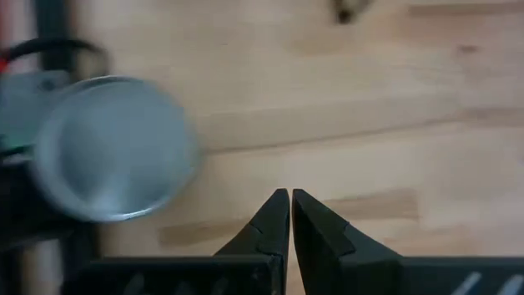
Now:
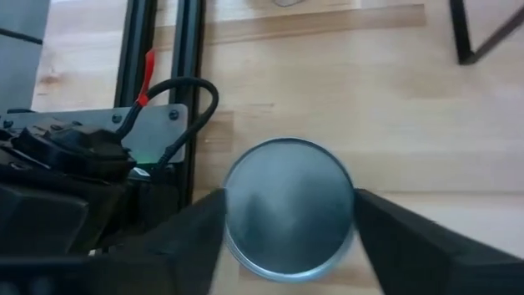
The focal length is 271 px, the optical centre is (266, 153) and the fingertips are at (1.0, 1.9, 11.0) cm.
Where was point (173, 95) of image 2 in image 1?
[43, 61]
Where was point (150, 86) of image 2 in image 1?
[6, 51]
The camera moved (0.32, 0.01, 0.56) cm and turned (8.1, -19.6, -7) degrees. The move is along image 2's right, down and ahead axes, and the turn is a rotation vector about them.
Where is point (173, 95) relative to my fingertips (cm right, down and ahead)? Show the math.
Same point in image 1: (43, 61)
Lens distortion: small
Corrected for the turn = (43, 61) rotated by (-8.1, 19.6, 7) degrees = (180, 98)
Disparity in x = 180 - 173 = 7 px, too small to triangulate
Estimated depth ≈ 23.3 cm
Right of the camera = (x - centre x) * depth / focal length = (173 - 266) * 23.3 / 271 = -8.0 cm
Down from the camera = (y - centre y) * depth / focal length = (95 - 153) * 23.3 / 271 = -5.0 cm
Offset = (right, down, depth) - fingertips = (-8.0, -5.0, 23.3) - (1.0, 1.9, 11.0) = (-9.0, -6.9, 12.3) cm
Would the fingertips close on that exact spot? no
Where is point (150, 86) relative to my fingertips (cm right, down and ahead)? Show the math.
Same point in image 1: (6, 51)
Lens distortion: small
Corrected for the turn = (6, 51) rotated by (-8.1, 19.6, 7) degrees = (158, 90)
Disparity in x = 158 - 150 = 8 px, too small to triangulate
Estimated depth ≈ 24.3 cm
Right of the camera = (x - centre x) * depth / focal length = (150 - 266) * 24.3 / 271 = -10.4 cm
Down from the camera = (y - centre y) * depth / focal length = (86 - 153) * 24.3 / 271 = -6.0 cm
Offset = (right, down, depth) - fingertips = (-10.4, -6.0, 24.3) - (1.0, 1.9, 11.0) = (-11.4, -7.9, 13.3) cm
Would the fingertips close on that exact spot? no
